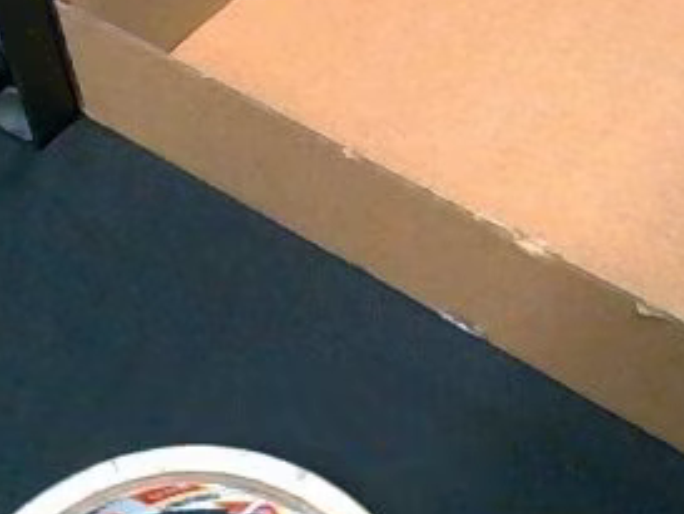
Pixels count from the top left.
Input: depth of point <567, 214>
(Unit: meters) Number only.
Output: 0.242
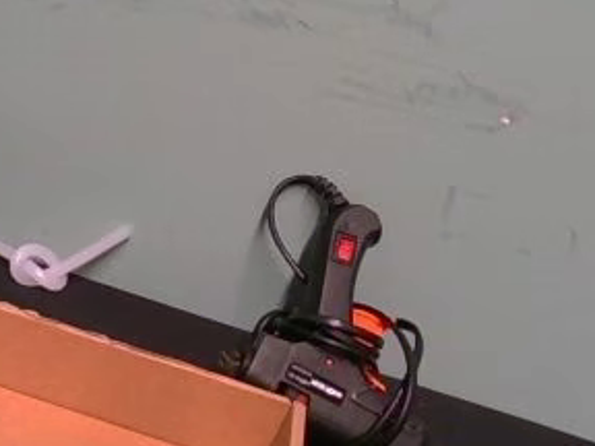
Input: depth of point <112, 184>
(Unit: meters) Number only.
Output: 0.413
